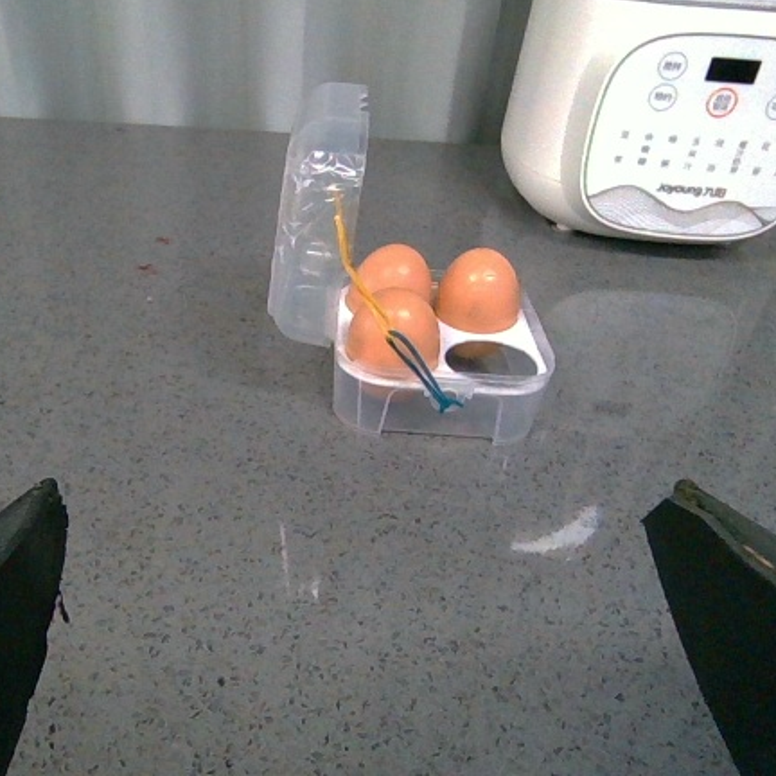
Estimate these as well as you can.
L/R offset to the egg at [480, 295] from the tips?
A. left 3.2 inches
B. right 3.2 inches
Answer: B.
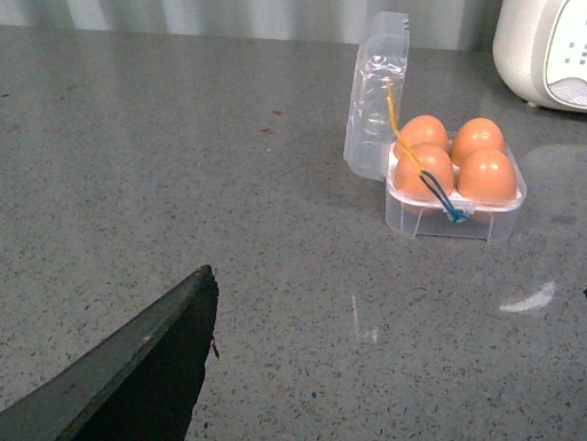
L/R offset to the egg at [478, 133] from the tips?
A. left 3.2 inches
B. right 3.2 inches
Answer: B.
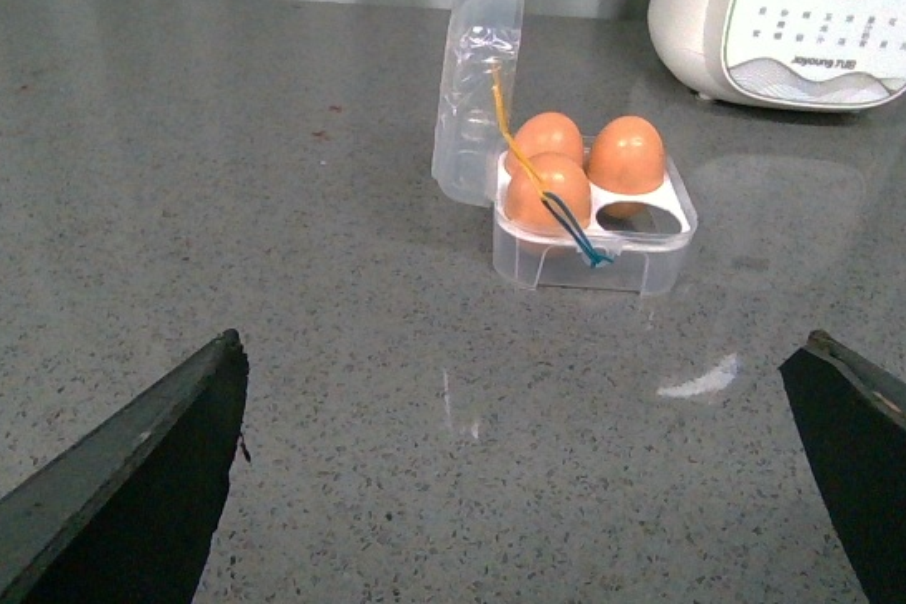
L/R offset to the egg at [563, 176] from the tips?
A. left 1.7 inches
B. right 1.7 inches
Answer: B.
